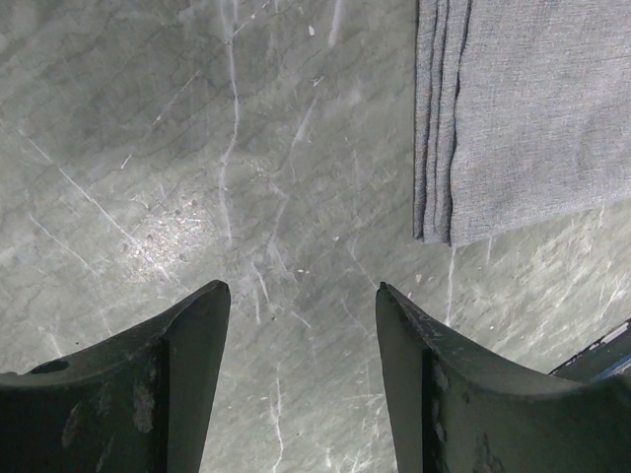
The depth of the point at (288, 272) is 9.2 in.
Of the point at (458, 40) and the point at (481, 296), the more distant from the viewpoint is the point at (481, 296).
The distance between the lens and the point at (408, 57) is 7.9 in.
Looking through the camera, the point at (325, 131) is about 8.0 in away.
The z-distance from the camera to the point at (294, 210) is 8.6 in.
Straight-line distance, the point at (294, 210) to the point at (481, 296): 6.7 in.
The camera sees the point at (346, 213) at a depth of 9.1 in.
